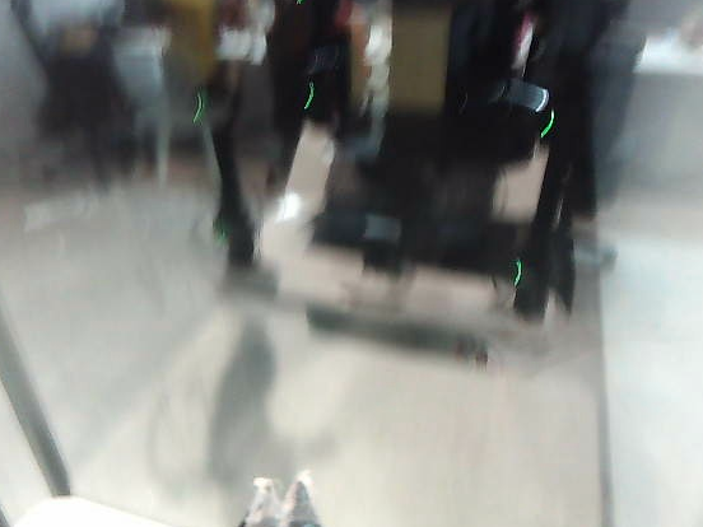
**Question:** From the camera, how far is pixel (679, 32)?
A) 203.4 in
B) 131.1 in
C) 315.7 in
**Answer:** B

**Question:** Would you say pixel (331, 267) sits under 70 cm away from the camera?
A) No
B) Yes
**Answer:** A

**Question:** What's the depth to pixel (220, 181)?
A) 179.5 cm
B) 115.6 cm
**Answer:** B

